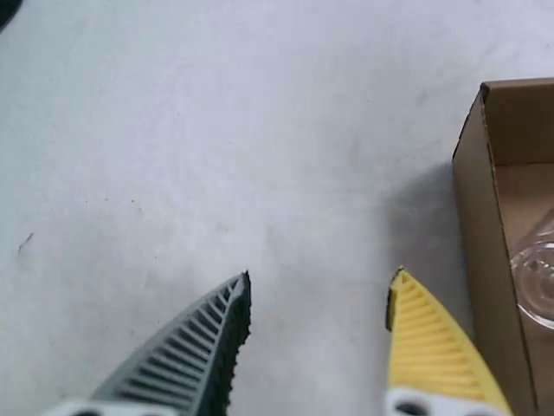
How much distance separates the camera from the white table near [217, 130]? I need it in cm. Answer: 23.3 cm
Which of point [134, 224] and point [534, 136] is at the front, depth-wise? Answer: point [534, 136]
Say which is nearer to the lens: point [319, 247] or point [344, 103]. Answer: point [319, 247]
Estimate depth: point [404, 90]. I need it in cm. Answer: 22.7 cm
Need depth of point [95, 347] from the camera. I need it in cm. Answer: 18.3 cm
Give me the depth of point [273, 289]. I need it in cm. Answer: 18.4 cm
